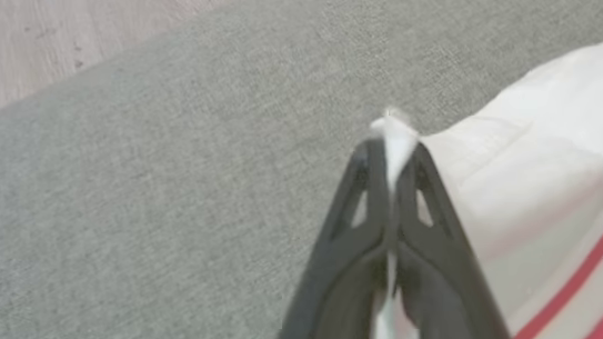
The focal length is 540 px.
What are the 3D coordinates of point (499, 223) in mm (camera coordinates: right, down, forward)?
(47, 13, 126)

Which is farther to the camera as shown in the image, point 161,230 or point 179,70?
point 179,70

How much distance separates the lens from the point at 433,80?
0.200 m

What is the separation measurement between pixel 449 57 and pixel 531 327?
107 millimetres

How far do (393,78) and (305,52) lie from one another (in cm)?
4.3

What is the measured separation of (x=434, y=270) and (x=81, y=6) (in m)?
0.880

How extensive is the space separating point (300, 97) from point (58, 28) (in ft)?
2.395

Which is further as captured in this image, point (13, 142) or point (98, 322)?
point (13, 142)

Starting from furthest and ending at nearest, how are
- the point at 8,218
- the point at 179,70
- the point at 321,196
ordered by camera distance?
the point at 179,70 → the point at 8,218 → the point at 321,196

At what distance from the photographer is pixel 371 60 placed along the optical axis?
0.214 meters

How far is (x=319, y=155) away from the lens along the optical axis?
0.643 feet

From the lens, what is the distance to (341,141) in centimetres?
19.6

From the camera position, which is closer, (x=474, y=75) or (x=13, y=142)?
(x=474, y=75)

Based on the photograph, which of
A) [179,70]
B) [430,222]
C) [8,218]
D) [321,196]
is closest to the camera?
[430,222]

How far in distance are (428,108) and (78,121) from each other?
0.150 metres

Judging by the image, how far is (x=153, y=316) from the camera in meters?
0.183

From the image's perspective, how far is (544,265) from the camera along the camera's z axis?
138mm

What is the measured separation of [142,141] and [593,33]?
0.593 feet

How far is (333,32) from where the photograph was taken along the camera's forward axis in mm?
231

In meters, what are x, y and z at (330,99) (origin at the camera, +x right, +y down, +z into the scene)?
(0.011, -0.027, 0.209)

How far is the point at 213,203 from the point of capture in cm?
19.8

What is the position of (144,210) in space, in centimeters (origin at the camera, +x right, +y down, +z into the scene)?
(-5.4, 1.4, 20.5)

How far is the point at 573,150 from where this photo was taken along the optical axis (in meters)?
0.132
